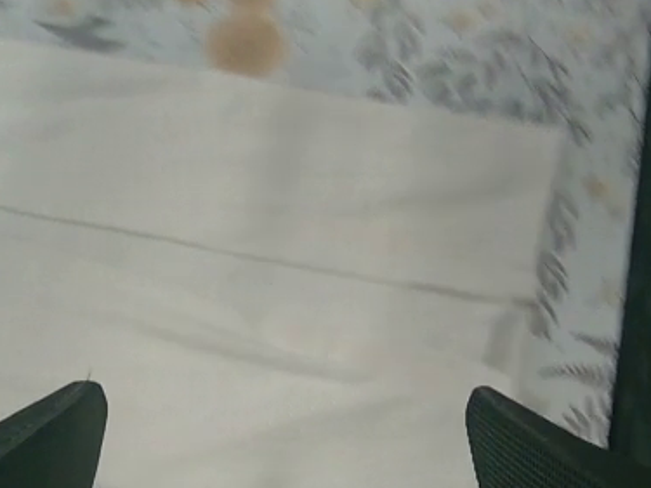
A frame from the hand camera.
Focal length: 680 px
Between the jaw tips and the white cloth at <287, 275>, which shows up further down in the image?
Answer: the jaw tips
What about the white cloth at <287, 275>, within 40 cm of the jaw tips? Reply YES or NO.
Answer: YES
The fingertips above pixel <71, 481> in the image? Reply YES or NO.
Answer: YES
